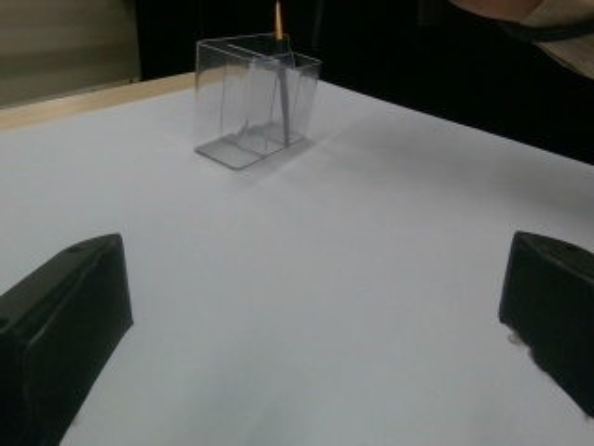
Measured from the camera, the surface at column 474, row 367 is 23.3 centimeters away.
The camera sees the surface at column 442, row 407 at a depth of 20.6 centimeters.
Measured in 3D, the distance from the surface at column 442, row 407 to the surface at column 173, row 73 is 150.2 centimeters.
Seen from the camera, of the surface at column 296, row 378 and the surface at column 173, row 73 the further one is the surface at column 173, row 73.
